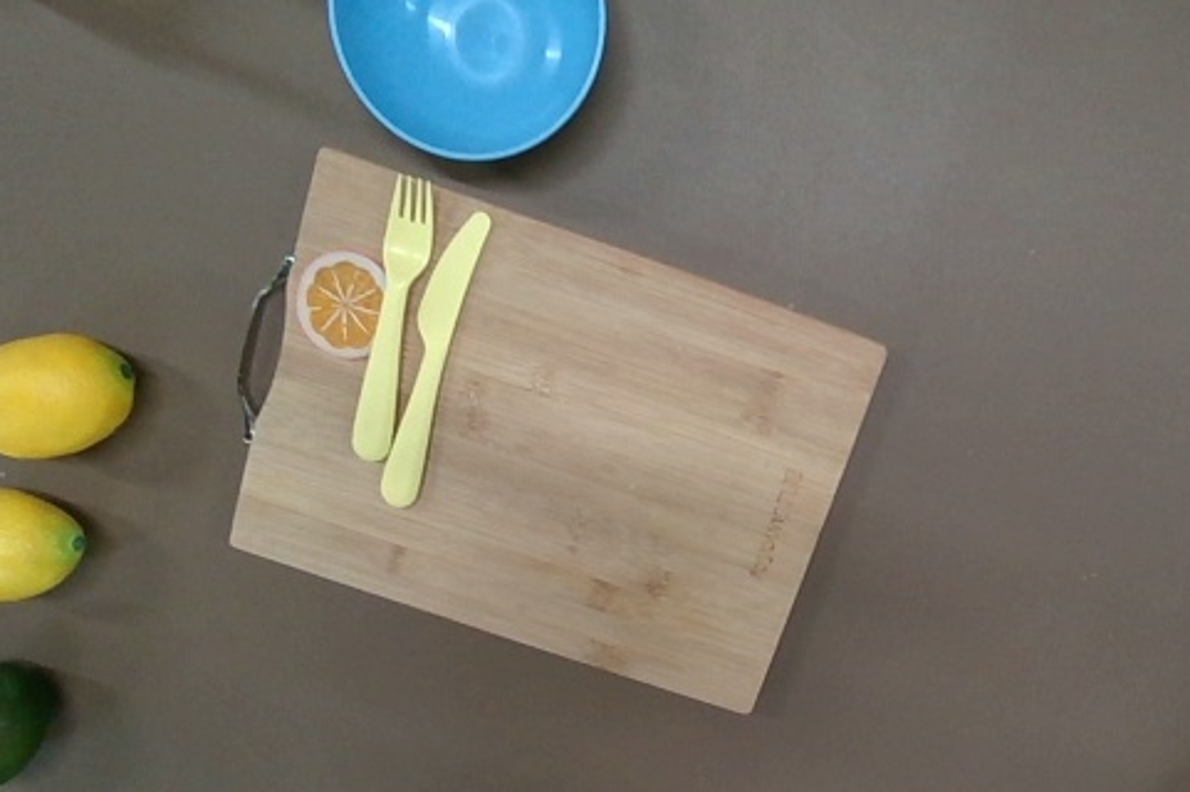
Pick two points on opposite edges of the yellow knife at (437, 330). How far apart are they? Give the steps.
Actual size: about 16.5 cm
Opposite edges: (391, 502), (466, 223)
Size in the image = sqrt((466 - 391)^2 + (502 - 223)^2) = 289 px
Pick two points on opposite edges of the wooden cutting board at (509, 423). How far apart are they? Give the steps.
Actual size: about 32.3 cm
Opposite edges: (283, 347), (819, 529)
Size in the image = sqrt((819 - 283)^2 + (529 - 347)^2) = 566 px
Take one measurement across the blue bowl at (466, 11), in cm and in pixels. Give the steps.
Actual size: about 13.4 cm
Opposite edges: (332, 35), (604, 35)
Size in the image = 604 - 332 = 272 px
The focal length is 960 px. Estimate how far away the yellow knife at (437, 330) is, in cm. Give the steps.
Depth = focal length * actual size / size in the image = 960 * 16.5 / 289 = 54.8 cm
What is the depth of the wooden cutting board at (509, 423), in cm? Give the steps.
Depth = focal length * actual size / size in the image = 960 * 32.3 / 566 = 54.8 cm
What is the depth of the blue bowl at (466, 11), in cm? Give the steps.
Depth = focal length * actual size / size in the image = 960 * 13.4 / 272 = 47.3 cm
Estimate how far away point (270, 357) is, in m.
0.552
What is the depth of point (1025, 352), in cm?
55.3
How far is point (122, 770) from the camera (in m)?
0.615
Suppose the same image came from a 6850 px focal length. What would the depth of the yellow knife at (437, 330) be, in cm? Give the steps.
Depth = focal length * actual size / size in the image = 6850 * 16.5 / 289 = 391.1 cm
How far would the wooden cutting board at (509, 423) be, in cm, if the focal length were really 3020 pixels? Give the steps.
Depth = focal length * actual size / size in the image = 3020 * 32.3 / 566 = 172.3 cm
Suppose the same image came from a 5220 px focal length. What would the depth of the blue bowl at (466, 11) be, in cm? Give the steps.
Depth = focal length * actual size / size in the image = 5220 * 13.4 / 272 = 257.2 cm
